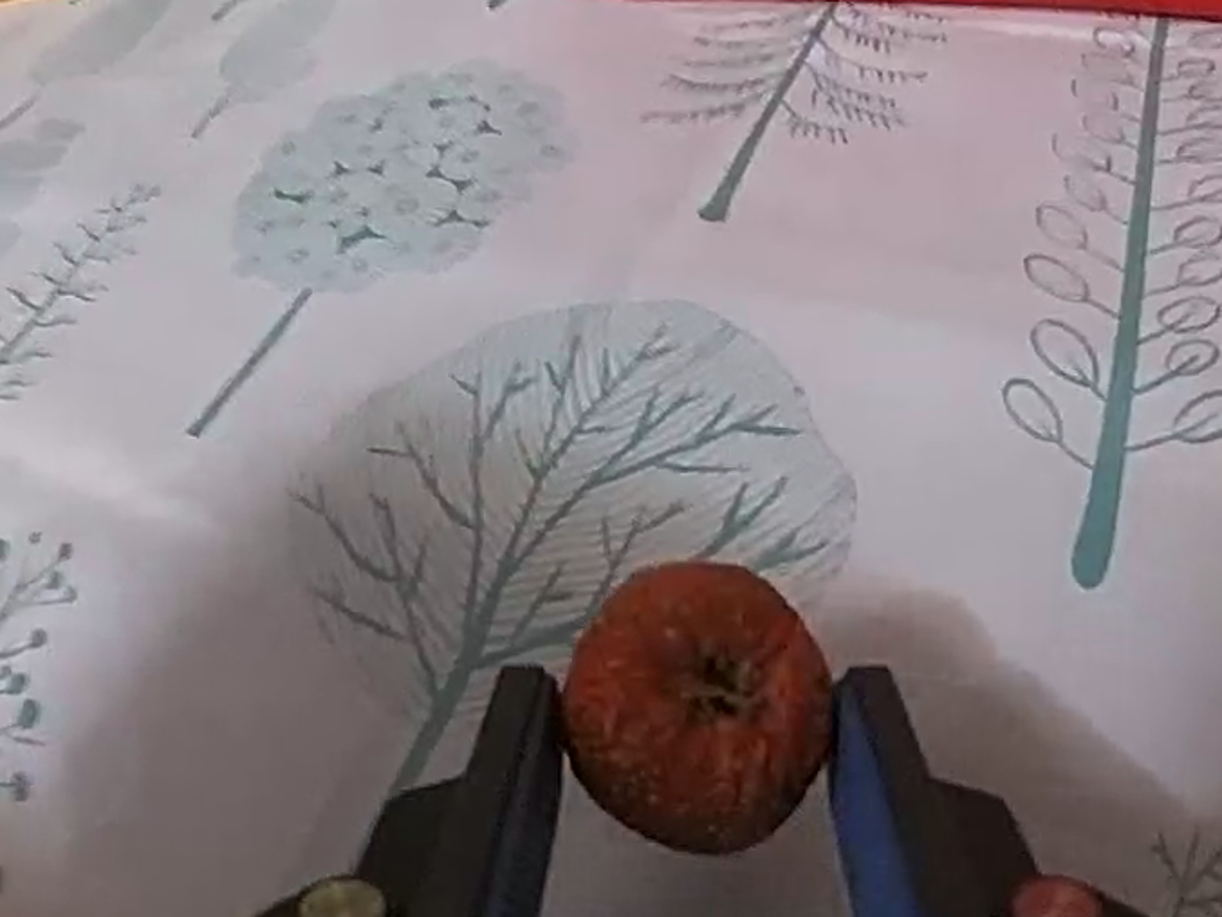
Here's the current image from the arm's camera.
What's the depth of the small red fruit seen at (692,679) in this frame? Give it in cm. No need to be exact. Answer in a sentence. The estimated depth of the small red fruit seen at (692,679) from the camera is 11 cm.
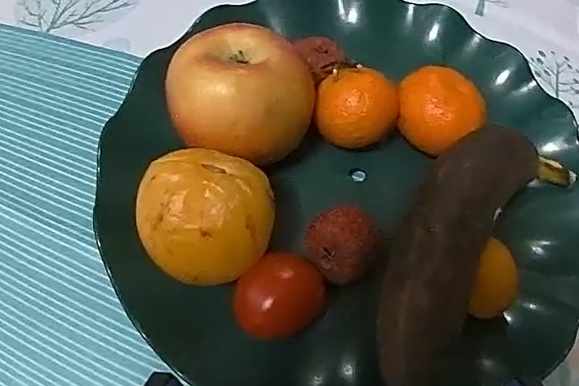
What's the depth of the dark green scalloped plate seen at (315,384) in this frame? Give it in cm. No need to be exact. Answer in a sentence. The estimated depth of the dark green scalloped plate seen at (315,384) from the camera is 19 cm.
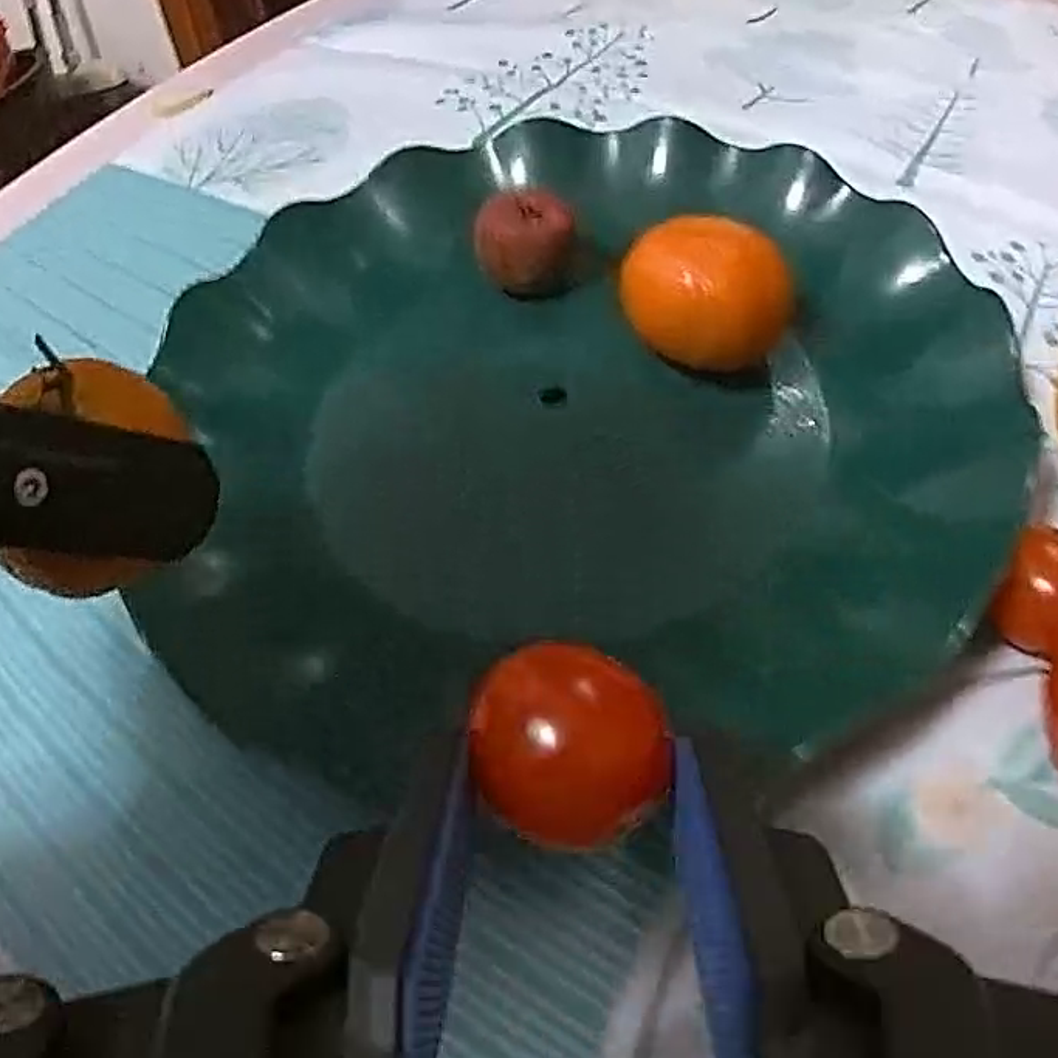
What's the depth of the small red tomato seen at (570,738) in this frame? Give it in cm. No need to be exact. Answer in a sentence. The estimated depth of the small red tomato seen at (570,738) from the camera is 12 cm.
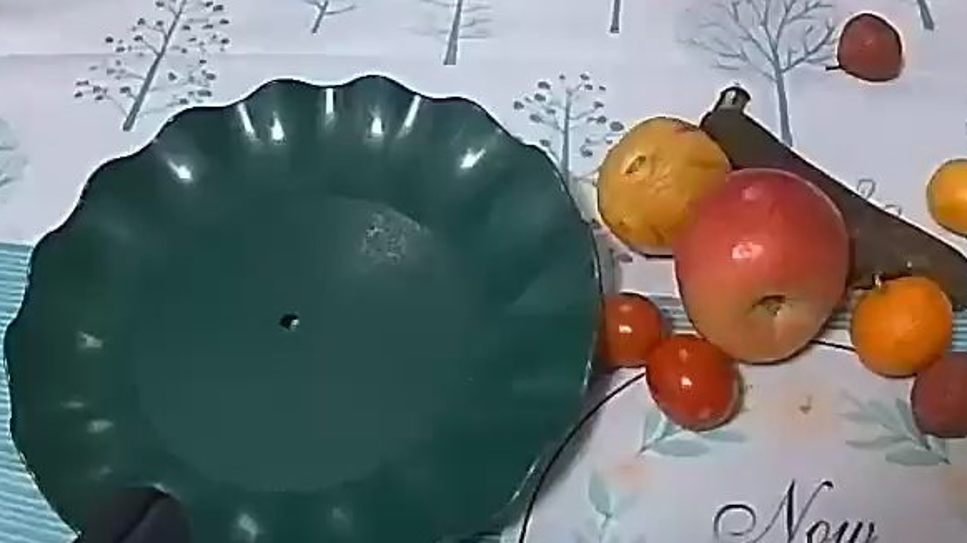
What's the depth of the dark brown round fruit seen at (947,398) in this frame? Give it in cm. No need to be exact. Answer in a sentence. The estimated depth of the dark brown round fruit seen at (947,398) from the camera is 36 cm.
